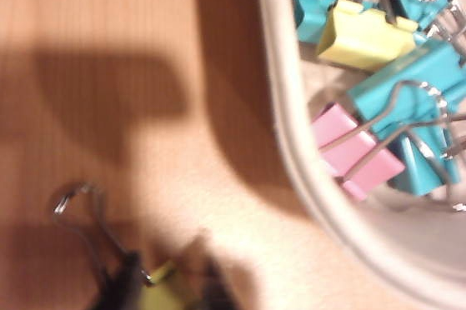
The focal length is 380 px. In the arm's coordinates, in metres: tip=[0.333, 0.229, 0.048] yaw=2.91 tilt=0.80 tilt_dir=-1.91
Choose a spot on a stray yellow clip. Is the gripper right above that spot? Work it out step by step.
Stray yellow clip: at (158, 297)
Where the gripper would land: (168, 254)
Offset right in the image ≈ -0.003 m
Offset up in the image ≈ -0.010 m
Image right, in the arm's axes = (cos(yaw), sin(yaw)) = (cos(2.91), sin(2.91)) = (-0.973, 0.230)
Image up, in the arm's axes = (-sin(yaw), cos(yaw)) = (-0.230, -0.973)
Move = offset right × image right + offset up × image up = -0.003 × (-0.973, 0.230) + (-0.010) × (-0.230, -0.973) = (0.005, 0.009) m
Goal = tip + move = (0.333, 0.229) + (0.005, 0.009) = (0.338, 0.238) m
Length of the move = √(0.005² + 0.009²) = 0.010 m
Lined up (within 0.02 m)? 0.010 < 0.02, so yes
